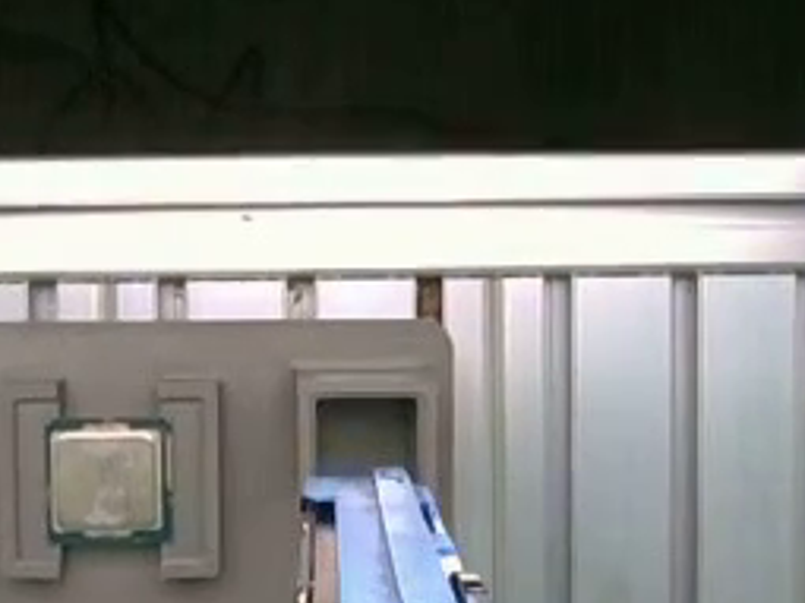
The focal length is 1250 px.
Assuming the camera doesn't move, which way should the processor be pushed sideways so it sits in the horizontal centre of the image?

right

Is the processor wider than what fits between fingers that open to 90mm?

No.

